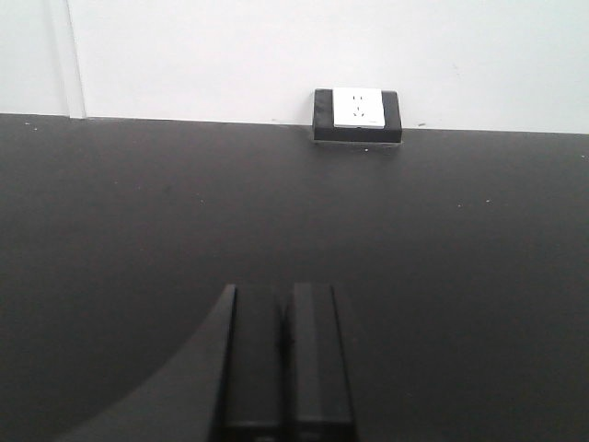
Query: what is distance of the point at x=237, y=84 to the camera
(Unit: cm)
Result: Approx. 81.5cm.
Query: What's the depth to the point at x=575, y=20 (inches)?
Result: Approx. 29.6in.
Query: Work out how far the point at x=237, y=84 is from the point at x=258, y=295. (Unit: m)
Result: Approx. 0.745m.
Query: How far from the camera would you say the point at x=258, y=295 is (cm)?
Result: Approx. 11.1cm.
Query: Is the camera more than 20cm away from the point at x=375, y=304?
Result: Yes.
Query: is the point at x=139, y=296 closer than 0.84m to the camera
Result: Yes.
